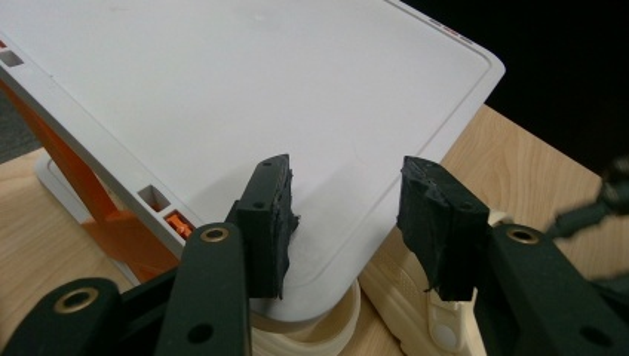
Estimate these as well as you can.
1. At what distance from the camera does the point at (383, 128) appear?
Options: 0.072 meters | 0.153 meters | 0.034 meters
0.153 meters
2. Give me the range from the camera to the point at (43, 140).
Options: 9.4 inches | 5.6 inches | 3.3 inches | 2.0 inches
5.6 inches
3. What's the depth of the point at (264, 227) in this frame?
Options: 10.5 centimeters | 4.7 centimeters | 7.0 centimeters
7.0 centimeters
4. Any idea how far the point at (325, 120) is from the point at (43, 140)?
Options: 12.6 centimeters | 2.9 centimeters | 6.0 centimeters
12.6 centimeters
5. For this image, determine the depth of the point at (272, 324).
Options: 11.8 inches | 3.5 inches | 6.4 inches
3.5 inches
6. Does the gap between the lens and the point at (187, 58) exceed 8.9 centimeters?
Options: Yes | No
Yes
